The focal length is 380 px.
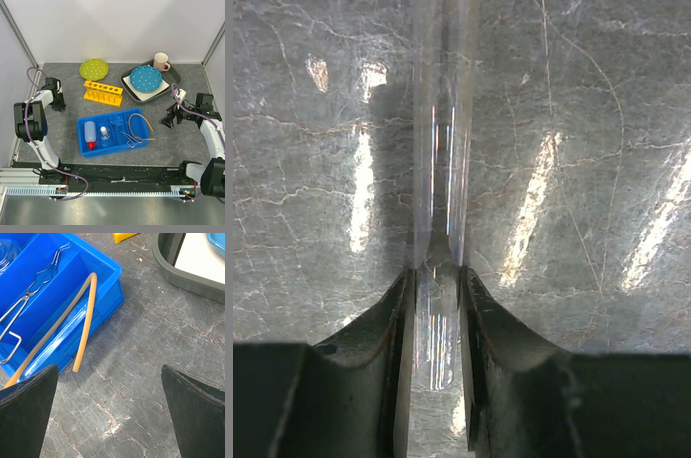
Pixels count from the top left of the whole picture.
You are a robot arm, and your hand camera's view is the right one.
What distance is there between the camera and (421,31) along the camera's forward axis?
0.363ft

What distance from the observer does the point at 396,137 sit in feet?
0.410

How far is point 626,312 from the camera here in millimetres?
169

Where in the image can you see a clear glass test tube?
[440, 191]

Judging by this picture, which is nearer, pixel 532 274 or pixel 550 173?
pixel 550 173

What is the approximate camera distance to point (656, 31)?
11.7cm

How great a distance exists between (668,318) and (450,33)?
152mm

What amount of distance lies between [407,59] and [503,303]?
0.338 ft

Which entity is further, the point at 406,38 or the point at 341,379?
the point at 406,38

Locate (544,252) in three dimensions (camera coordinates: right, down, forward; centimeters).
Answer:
(3.3, 0.9, 15.1)

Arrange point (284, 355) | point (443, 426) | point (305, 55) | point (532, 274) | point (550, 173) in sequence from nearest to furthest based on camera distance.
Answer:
1. point (284, 355)
2. point (305, 55)
3. point (550, 173)
4. point (532, 274)
5. point (443, 426)

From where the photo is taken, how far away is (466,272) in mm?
136

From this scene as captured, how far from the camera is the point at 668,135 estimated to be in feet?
0.435

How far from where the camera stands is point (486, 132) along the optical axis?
12.7 centimetres

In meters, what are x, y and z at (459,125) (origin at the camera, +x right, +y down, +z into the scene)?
(-0.001, -0.034, 0.125)

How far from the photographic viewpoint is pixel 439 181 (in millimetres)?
133

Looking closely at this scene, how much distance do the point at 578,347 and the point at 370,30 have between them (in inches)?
6.16
